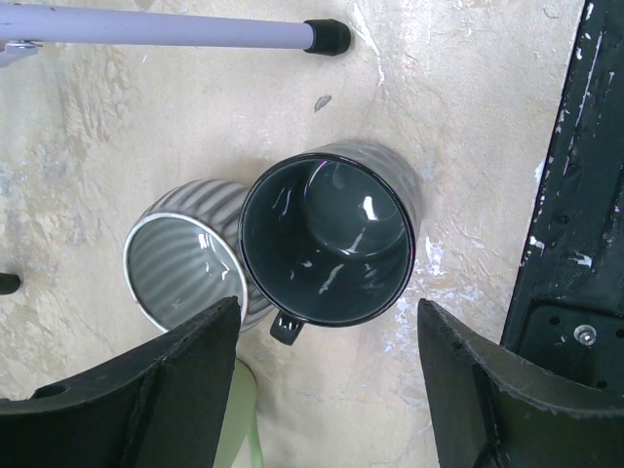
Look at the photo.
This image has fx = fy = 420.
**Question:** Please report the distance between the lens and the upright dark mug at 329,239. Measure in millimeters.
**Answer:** 289 millimeters or so.

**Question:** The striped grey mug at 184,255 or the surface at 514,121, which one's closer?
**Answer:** The surface at 514,121 is nearer the lens.

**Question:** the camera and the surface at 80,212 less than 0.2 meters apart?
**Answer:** No

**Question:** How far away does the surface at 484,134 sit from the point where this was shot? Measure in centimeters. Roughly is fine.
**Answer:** It's roughly 24 centimeters from the lens.

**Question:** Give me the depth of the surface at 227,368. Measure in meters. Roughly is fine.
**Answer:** Depth: 0.13 meters.

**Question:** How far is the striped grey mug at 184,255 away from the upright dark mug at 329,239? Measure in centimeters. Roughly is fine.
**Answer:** About 11 centimeters.

